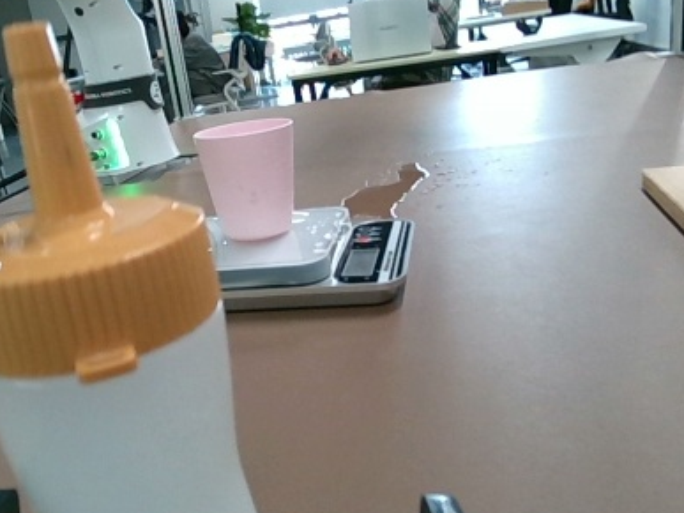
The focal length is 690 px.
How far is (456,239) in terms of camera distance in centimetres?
58.7

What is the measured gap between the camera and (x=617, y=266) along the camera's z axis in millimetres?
494

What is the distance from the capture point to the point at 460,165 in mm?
837

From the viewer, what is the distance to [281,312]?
48.4 centimetres

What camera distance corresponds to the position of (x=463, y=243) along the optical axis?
1.889 feet

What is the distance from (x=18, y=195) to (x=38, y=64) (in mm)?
986

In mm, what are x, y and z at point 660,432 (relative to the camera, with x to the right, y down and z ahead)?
(138, 77, 313)

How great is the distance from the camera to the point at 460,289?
0.49 m

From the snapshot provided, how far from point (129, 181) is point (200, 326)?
0.96 metres

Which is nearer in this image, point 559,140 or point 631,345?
point 631,345

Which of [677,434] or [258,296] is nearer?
[677,434]

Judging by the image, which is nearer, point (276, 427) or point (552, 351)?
point (276, 427)

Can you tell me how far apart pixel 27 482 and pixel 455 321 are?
1.126 feet

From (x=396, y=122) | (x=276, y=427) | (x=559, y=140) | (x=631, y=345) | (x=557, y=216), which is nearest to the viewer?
(x=276, y=427)

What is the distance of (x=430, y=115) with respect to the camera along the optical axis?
1.21 meters

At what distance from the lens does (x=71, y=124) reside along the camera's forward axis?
123 millimetres

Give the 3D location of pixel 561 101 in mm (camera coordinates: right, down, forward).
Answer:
(364, -260, 1190)

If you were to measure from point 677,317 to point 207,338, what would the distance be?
356mm

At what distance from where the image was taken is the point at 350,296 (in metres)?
0.47

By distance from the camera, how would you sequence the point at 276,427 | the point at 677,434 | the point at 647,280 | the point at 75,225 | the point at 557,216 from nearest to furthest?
the point at 75,225 < the point at 677,434 < the point at 276,427 < the point at 647,280 < the point at 557,216

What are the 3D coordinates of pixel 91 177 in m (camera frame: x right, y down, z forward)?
(-0.048, -0.015, 0.126)

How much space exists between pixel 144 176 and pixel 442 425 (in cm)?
82.1

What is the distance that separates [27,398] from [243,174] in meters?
0.39
